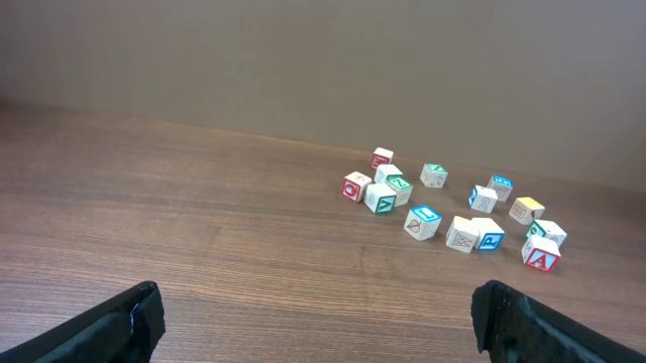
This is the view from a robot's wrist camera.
The left/right displacement of the blue-edged cube @ (492, 233) relative to the tool tip is 8 inches to the right.
For alignment with the numeral cube @ (425, 218), the direction of travel is right.
Projected onto the approach axis, the distance from the fingertips to the blue-edged cube @ (492, 233) comes to 10 inches.
